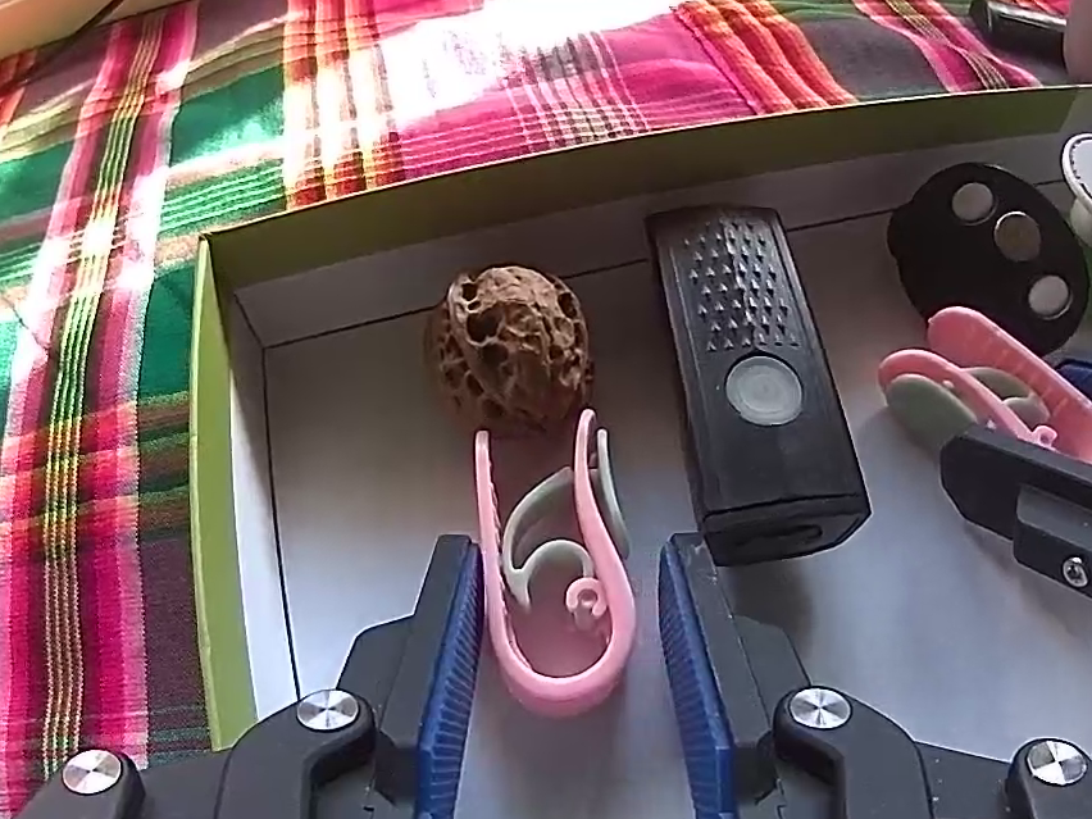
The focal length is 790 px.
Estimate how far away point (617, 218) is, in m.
0.16
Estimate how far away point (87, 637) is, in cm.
12.4
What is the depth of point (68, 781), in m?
0.06
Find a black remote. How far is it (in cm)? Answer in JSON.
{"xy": [776, 485], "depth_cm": 11.7}
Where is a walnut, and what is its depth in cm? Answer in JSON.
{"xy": [505, 340], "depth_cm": 12.9}
